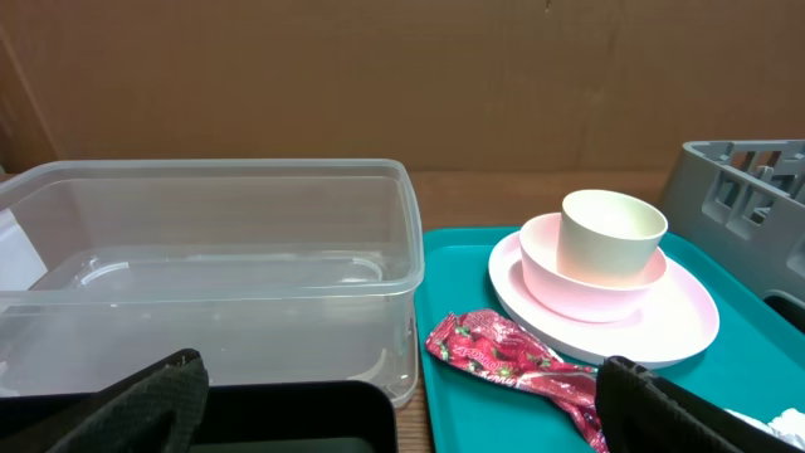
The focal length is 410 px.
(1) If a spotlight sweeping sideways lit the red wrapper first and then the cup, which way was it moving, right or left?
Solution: Right.
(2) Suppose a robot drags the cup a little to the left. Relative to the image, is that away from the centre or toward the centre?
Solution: Toward the centre.
